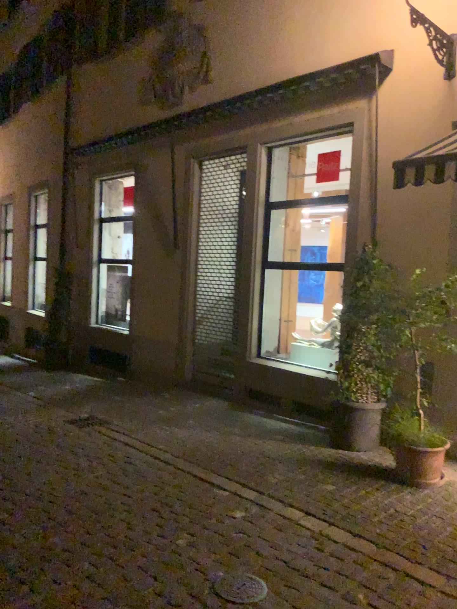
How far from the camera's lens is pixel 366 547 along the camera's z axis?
3375mm

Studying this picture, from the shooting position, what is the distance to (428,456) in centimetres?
427

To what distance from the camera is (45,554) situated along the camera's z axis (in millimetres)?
3102

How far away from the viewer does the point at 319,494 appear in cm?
416

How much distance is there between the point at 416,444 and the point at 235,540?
1751 mm

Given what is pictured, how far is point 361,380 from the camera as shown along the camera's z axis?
4375 mm

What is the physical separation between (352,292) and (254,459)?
6.00ft

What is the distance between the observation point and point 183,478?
445 cm

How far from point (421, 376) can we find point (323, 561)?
200cm

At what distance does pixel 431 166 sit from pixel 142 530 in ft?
11.2

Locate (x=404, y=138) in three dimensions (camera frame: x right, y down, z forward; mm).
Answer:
(1458, -1317, 4188)

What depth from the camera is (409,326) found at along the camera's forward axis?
4.44 metres

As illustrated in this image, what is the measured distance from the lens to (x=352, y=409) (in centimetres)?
467

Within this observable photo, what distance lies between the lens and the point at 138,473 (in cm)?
452

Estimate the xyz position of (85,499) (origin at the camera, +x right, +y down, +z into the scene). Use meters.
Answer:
(-1.10, 1.56, 3.93)

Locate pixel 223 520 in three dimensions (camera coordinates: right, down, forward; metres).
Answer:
(-0.03, 1.62, 3.69)
